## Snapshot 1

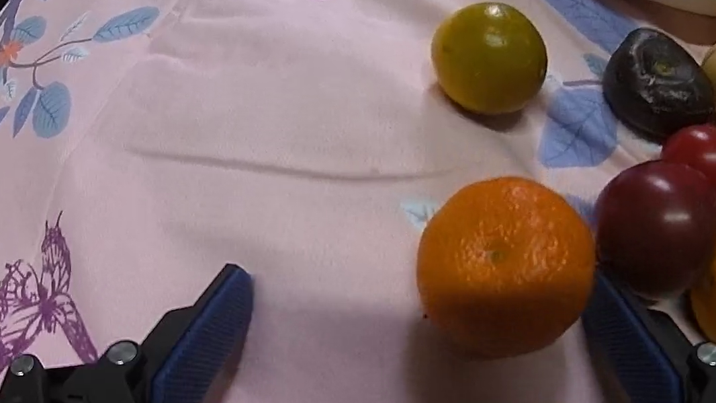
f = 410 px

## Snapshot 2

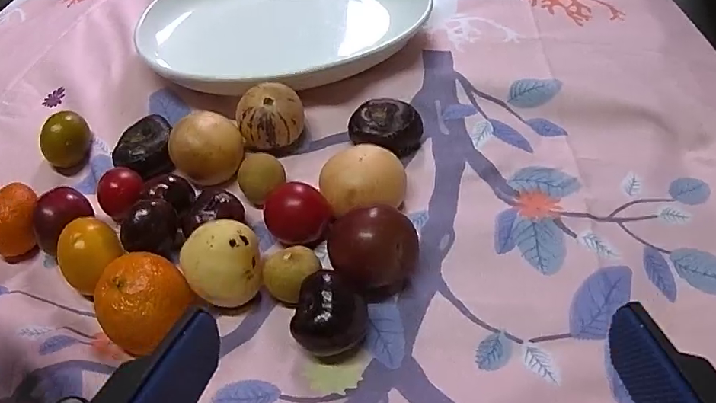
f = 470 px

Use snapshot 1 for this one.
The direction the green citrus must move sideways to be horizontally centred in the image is left.
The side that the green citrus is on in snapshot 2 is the left.
